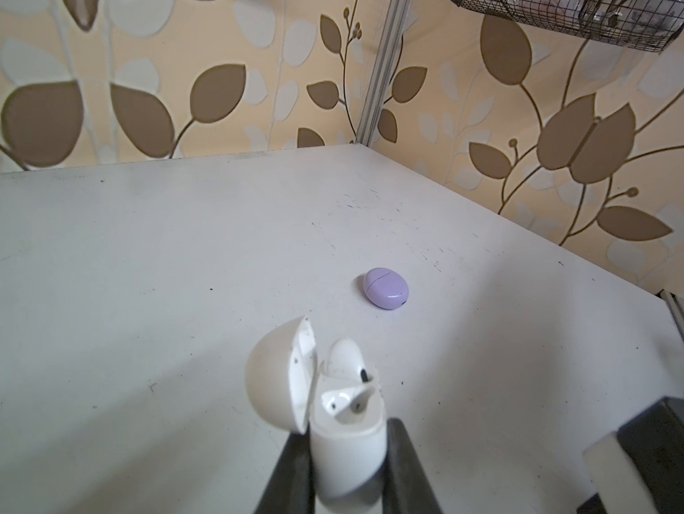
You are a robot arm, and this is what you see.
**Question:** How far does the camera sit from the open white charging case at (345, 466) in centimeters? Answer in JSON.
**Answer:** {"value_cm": 7}

